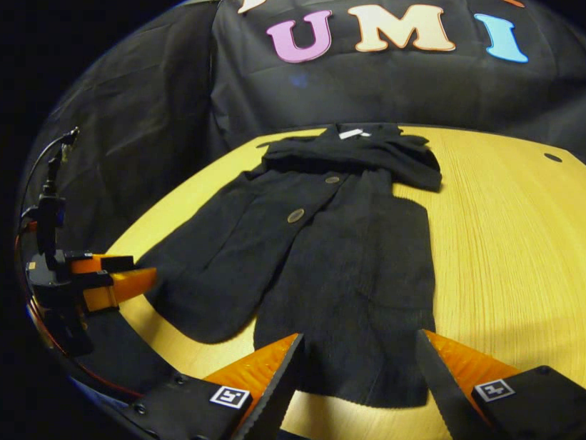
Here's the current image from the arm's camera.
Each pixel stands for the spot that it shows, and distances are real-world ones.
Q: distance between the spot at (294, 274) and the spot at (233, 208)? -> Estimated: 169 mm.
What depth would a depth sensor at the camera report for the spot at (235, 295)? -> Maybe 203 mm.
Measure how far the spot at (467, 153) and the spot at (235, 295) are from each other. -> I'd say 487 mm.
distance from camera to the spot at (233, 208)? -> Close to 326 mm.
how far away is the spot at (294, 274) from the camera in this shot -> It's roughly 199 mm from the lens.
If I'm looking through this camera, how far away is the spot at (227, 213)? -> 320 mm from the camera.
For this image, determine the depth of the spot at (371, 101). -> 734 mm from the camera.
